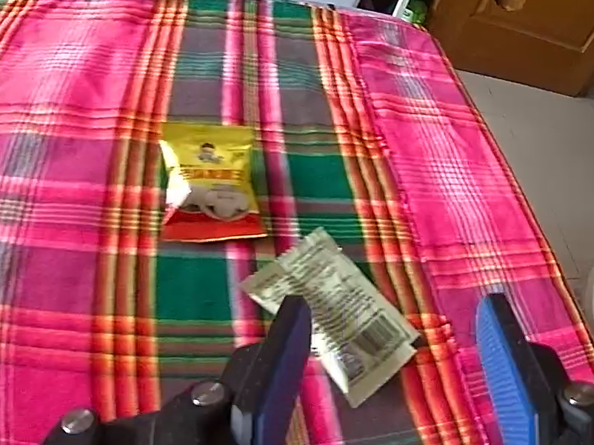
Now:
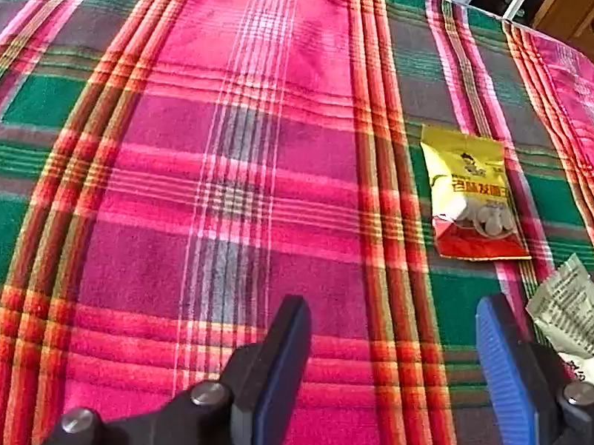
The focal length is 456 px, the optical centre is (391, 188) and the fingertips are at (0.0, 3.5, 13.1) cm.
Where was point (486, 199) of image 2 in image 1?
[213, 183]
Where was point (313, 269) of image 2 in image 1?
[57, 258]
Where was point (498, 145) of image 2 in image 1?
[256, 130]
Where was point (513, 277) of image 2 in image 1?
[245, 255]
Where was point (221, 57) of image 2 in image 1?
[22, 92]
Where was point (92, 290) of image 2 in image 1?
out of view
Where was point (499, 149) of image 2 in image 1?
[253, 133]
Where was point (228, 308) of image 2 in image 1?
out of view
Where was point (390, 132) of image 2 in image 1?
[148, 134]
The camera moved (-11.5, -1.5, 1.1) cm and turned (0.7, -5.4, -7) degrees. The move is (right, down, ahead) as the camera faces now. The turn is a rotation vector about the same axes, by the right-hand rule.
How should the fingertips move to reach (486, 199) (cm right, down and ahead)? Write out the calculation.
Match in image 1: (213, 183)
Lens distortion: small
With the camera's turn undone = (213, 183) rotated by (-0.7, 5.4, 7) degrees = (262, 170)
Shift in x = 262 − 486 = -224 px
Pixels from centre = 262 − 391 = -129 px
Depth = (focal length × move right − pixels from centre × move ahead) ÷ shift = (456 × (-11.5) − (-129) × 1.1) ÷ (-224) = (-5244 − (-141.9)) ÷ (-224) = -5102.1 ÷ (-224) = 22.8 cm
Right of the camera = (x − centre x) × depth ÷ focal length = (486 − 391) × 22.8 ÷ 456 = 4.8 cm
Down from the camera = (y − centre y) × depth ÷ focal length = (199 − 188) × 22.8 ÷ 456 = 0.6 cm
From the fingertips = (right, down, depth) − fingertips = (4.8, 0.6, 22.8) − (0.0, 3.5, 13.1) = (4.8, -2.9, 9.7) cm
Between the fingers? no
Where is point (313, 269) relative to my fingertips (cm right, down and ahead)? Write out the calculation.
Match in image 1: (57, 258)
Lens distortion: too large to triangulate
Depth by eye ≈ 17.7 cm
Right of the camera = (x − centre x) × depth ÷ focal length = (313 − 391) × 17.7 ÷ 456 = -3.0 cm
Down from the camera = (y − centre y) × depth ÷ focal length = (269 − 188) × 17.7 ÷ 456 = 3.1 cm
From the fingertips = (right, down, depth) − fingertips = (-3.0, 3.1, 17.7) − (0.0, 3.5, 13.1) = (-3.0, -0.4, 4.6) cm
Between the fingers? no
